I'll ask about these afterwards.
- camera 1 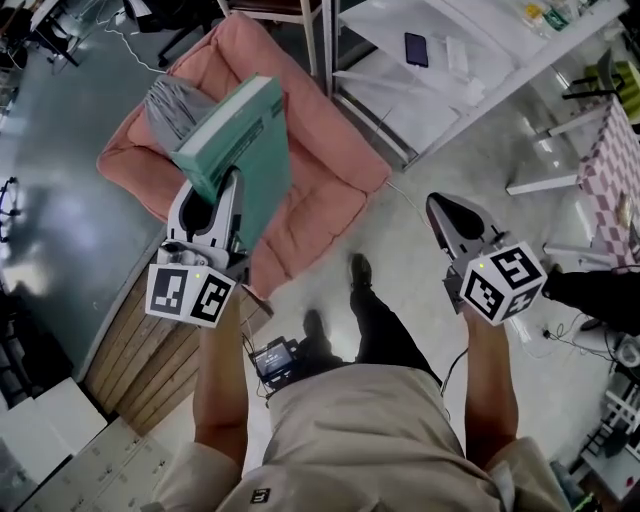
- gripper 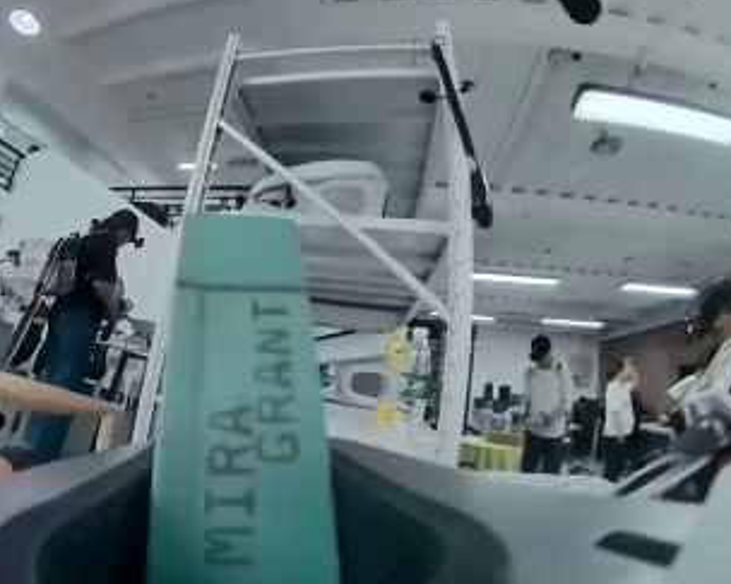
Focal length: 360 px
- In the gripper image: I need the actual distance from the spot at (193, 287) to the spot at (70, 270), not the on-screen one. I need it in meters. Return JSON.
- {"estimate_m": 1.96}
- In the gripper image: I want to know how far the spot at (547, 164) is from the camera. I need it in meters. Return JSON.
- {"estimate_m": 3.00}
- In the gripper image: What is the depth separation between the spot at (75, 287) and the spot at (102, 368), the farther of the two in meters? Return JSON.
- {"estimate_m": 1.45}
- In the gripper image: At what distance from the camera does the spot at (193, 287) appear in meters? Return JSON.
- {"estimate_m": 0.10}
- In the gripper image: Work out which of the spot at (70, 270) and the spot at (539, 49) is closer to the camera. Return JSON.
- {"estimate": "spot at (70, 270)"}
